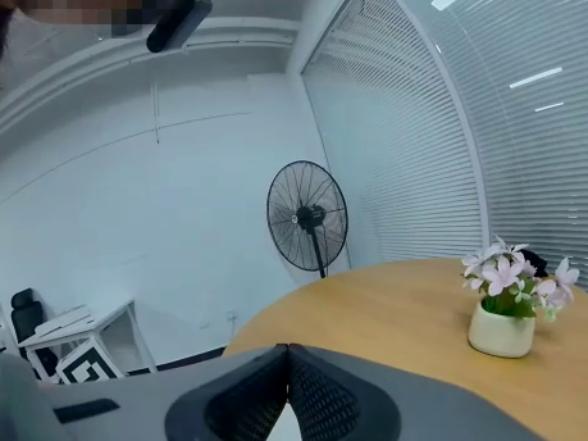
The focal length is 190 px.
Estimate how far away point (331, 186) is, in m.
1.247
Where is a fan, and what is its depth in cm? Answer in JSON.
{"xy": [305, 201], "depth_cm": 136.3}
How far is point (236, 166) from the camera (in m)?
1.600
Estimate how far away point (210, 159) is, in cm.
154.4
